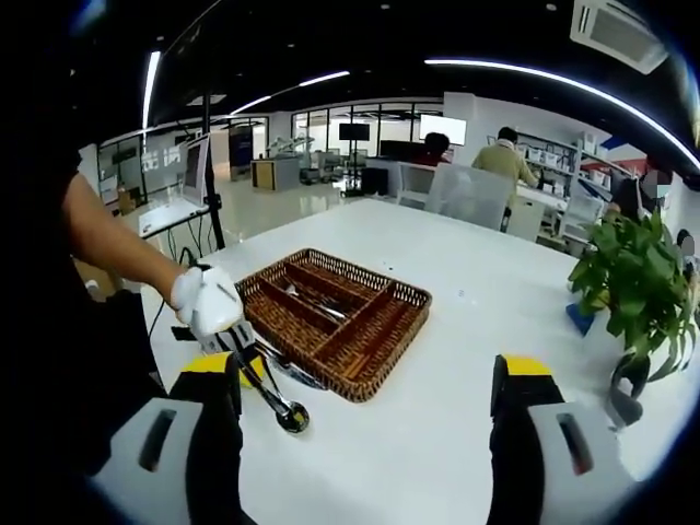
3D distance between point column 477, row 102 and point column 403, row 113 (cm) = 192
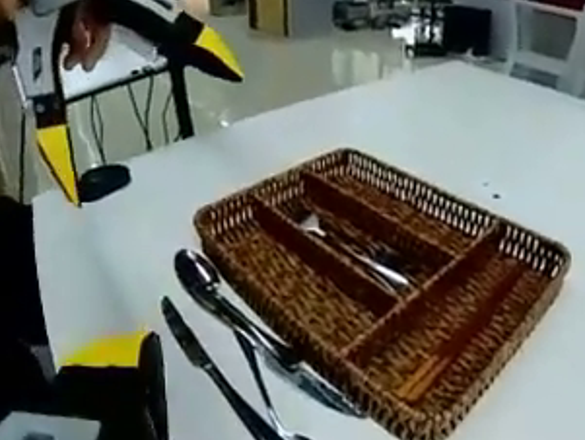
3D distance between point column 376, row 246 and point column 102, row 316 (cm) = 33
